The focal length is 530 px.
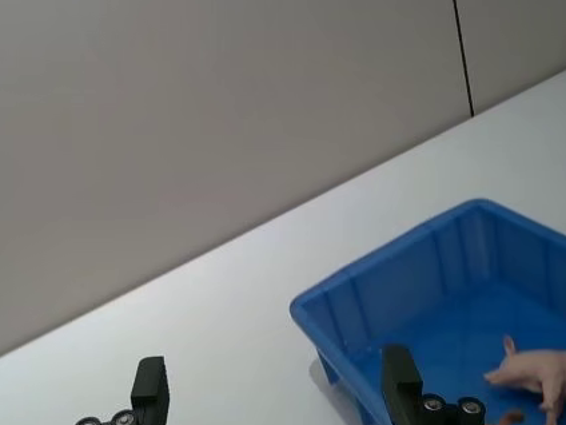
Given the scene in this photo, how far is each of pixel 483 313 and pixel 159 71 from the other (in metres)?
0.372

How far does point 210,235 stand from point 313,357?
0.756ft

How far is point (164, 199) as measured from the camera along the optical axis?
1.893 ft

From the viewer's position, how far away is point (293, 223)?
2.010 ft

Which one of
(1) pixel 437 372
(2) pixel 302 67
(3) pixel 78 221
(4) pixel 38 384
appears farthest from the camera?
(2) pixel 302 67

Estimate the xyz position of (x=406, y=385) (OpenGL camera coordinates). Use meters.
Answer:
(0.039, -0.055, -0.174)

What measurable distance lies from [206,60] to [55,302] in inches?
12.22

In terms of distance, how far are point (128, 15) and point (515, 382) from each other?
1.460ft

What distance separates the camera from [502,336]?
0.394 meters

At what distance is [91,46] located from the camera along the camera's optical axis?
1.607 feet

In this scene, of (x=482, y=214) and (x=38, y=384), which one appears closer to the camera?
(x=482, y=214)

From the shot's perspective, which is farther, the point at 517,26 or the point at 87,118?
the point at 517,26

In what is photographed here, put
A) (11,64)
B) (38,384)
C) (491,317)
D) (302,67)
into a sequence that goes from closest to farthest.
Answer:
(491,317) < (11,64) < (38,384) < (302,67)

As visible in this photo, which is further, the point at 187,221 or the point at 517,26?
the point at 517,26

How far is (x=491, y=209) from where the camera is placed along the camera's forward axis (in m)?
0.411

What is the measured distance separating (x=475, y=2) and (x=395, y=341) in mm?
453

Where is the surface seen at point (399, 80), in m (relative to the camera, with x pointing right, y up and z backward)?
(0.142, 0.161, -0.648)

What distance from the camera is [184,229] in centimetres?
60.0

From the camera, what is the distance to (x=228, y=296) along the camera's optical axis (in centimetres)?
53.2

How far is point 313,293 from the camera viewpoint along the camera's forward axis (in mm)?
387

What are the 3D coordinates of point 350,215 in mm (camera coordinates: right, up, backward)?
(74, -3, -591)

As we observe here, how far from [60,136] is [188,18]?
17.6 centimetres

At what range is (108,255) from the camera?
573 millimetres
